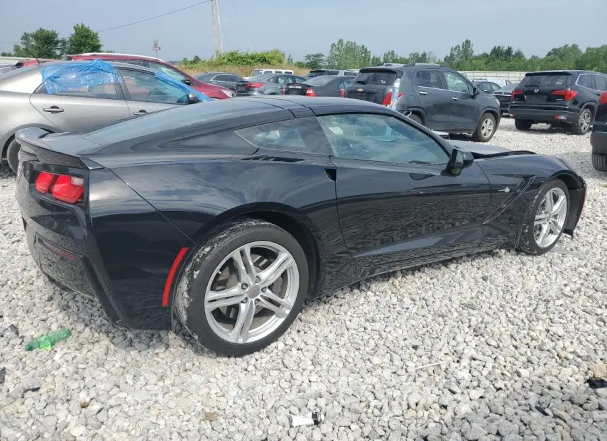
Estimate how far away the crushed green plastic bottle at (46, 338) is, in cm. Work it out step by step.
Edge pixels: (26, 350), (71, 331)
True span ≈ 28.3 cm
Span in pixels = √((71 - 26)² + (350 - 331)²) = 49 px
Focal length ≈ 510 px
Distance from the camera = focal length · true span / span in pixels = 510 · 28.3 / 49 = 294.6 cm
